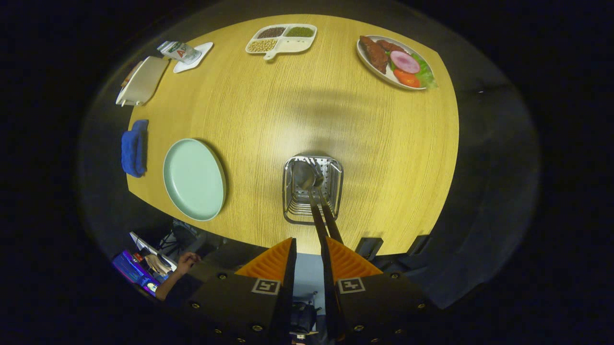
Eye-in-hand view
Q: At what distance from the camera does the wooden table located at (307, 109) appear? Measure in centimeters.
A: 27.2
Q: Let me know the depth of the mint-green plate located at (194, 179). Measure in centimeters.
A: 30.0
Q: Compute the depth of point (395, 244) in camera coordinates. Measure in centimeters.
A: 33.1
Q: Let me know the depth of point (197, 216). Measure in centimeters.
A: 29.4
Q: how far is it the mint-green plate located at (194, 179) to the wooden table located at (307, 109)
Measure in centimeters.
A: 31.1
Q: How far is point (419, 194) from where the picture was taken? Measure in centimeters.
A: 29.9
